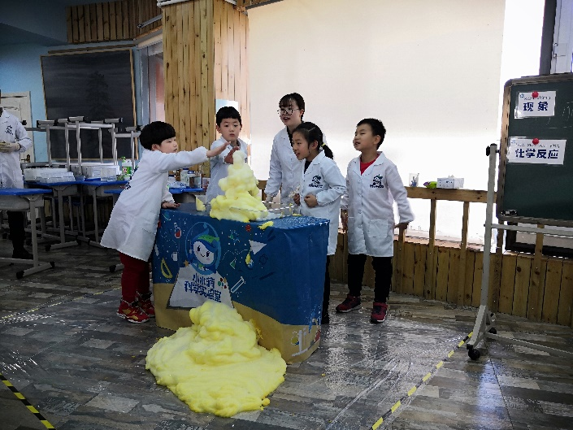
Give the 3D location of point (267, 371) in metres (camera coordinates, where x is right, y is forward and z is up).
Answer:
(-0.09, 2.08, -0.78)

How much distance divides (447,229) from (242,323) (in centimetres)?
212

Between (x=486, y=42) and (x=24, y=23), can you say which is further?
(x=24, y=23)

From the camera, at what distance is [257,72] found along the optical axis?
4672mm

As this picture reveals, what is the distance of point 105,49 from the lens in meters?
6.77

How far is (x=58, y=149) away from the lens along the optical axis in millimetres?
7324

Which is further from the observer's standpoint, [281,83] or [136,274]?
[281,83]

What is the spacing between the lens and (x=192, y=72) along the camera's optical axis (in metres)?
4.89

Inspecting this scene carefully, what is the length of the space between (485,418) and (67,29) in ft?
26.1

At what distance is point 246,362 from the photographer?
215cm

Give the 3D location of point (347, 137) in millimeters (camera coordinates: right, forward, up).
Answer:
(584, 4020, 740)

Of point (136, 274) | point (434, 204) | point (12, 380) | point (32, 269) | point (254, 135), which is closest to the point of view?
point (12, 380)

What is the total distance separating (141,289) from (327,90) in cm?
252

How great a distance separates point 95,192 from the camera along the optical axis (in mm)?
5047

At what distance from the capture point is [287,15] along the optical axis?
436 cm

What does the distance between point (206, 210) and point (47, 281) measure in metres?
2.22

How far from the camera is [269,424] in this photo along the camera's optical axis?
5.70 feet

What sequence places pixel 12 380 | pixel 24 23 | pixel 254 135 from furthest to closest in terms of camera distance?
1. pixel 24 23
2. pixel 254 135
3. pixel 12 380

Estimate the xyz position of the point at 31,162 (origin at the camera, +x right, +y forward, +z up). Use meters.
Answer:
(-4.42, 7.26, 0.91)

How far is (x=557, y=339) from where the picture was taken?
2.67 m

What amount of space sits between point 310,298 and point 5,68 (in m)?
8.10

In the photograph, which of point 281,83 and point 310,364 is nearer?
point 310,364

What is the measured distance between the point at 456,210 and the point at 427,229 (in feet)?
0.95
